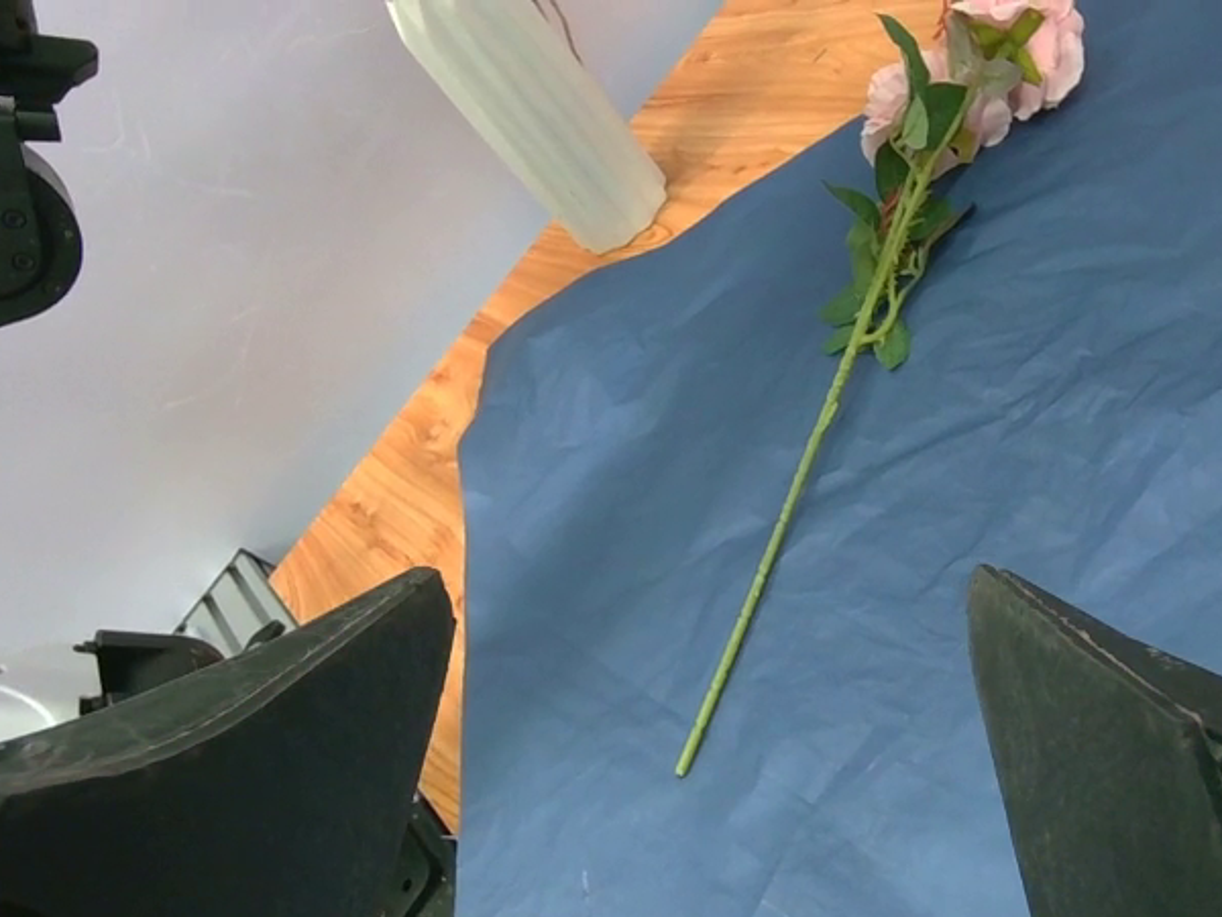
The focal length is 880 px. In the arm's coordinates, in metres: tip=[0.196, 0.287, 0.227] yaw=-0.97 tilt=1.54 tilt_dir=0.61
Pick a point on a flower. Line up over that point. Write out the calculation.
Flower: pixel (1058, 41)
Spot straight below the gripper: (1023, 870)
Offset right in the image ~ 0.114 m
Offset up in the image ~ 0.382 m
Image right, in the arm's axes = (cos(yaw), sin(yaw)) = (cos(-0.97), sin(-0.97)) = (0.565, -0.825)
Image up, in the arm's axes = (-sin(yaw), cos(yaw)) = (0.825, 0.565)
Move = offset right * image right + offset up * image up = 0.114 * (0.565, -0.825) + 0.382 * (0.825, 0.565) = (0.380, 0.122) m
Goal = tip + move = (0.196, 0.287) + (0.380, 0.122) = (0.576, 0.409) m
Length of the move = sqrt(0.380**2 + 0.122**2) = 0.399 m
Lined up before moving (within 0.02 m)? 0.399 >= 0.02, so no
